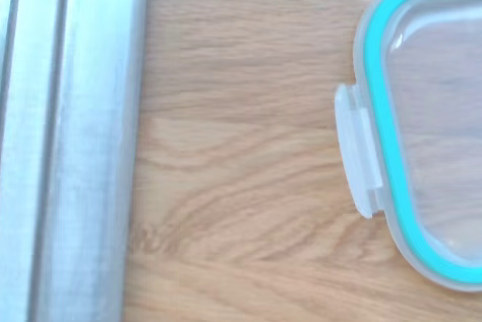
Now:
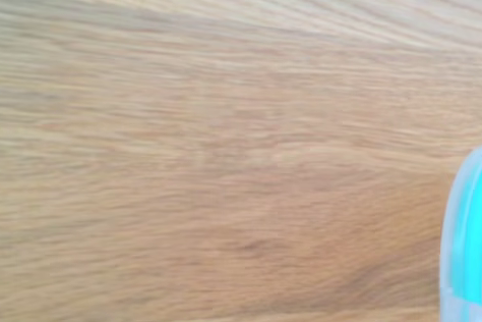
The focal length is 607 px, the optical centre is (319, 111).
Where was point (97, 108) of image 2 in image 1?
out of view
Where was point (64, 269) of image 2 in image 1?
[315, 85]
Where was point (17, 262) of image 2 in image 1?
[284, 77]
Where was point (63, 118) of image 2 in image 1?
out of view
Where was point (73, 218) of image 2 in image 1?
[320, 48]
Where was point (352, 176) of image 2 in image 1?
out of view
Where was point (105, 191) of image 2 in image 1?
[341, 30]
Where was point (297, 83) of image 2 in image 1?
out of view
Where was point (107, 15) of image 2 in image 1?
out of view
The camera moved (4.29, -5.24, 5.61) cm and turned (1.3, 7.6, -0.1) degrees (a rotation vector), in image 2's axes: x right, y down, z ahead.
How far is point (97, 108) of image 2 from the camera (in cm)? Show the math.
Same point in image 1: out of view, so can't triangulate
Depth by eye ≈ 19.3 cm
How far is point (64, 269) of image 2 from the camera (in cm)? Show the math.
Same point in image 1: (315, 85)
Lens distortion: small
Corrected for the turn = (315, 85) rotated by (-1.3, -7.6, 0.1) degrees = (234, 99)
Parallax in x = 234 - 64 = 170 px
Pixels from centre = 234 - 319 = -85 px
Depth = (focal length · move right - pixels from centre · move ahead) / parallax = (607 · 4.29 - (-85) · 5.61) / 170 = (2604.03 - (-476.85)) / 170 = 3080.88 / 170 = 18.1 cm
